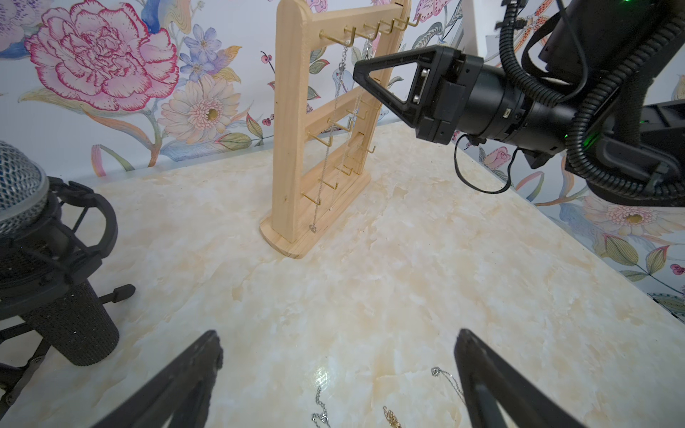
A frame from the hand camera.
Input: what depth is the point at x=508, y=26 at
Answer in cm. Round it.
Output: The depth is 19cm.
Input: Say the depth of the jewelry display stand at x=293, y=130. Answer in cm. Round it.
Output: The depth is 23cm.
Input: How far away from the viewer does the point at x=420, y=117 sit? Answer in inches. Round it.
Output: Approximately 9in.
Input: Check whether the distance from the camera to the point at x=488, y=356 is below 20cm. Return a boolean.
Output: True
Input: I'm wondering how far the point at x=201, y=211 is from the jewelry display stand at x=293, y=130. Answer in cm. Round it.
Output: The distance is about 24cm.
